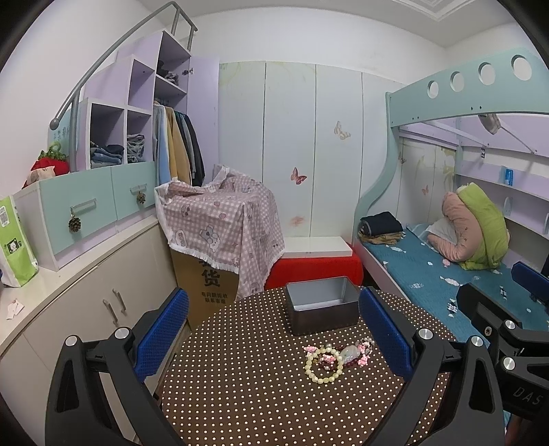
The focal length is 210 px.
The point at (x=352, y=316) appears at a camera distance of 38.5cm.
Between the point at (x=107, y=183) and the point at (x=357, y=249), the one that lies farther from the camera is the point at (x=357, y=249).
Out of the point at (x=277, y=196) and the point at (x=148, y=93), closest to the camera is the point at (x=148, y=93).
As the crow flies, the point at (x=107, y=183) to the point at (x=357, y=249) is 175.9cm.
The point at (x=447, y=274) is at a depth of 100.2cm.
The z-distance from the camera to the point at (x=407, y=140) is 149.0cm.
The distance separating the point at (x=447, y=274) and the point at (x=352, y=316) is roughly 112.6cm.
